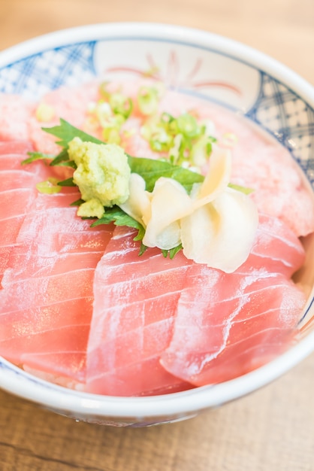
- Give an estimate of the distance between the green shiso leaf near (134, 163) and the sliced green onion near (148, 100). I need it in cm.
- The green shiso leaf near (134, 163) and the sliced green onion near (148, 100) are 4.2 cm apart.
- Which object lies further away from the lens, the spot at pixel (16, 189) or the sliced green onion near (148, 100)?
- Measured from the camera, the farther of the spot at pixel (16, 189) and the sliced green onion near (148, 100) is the sliced green onion near (148, 100).
- What's the camera's distance to the green shiso leaf near (134, 163) in cm?
- The green shiso leaf near (134, 163) sits 25.0 cm from the camera.
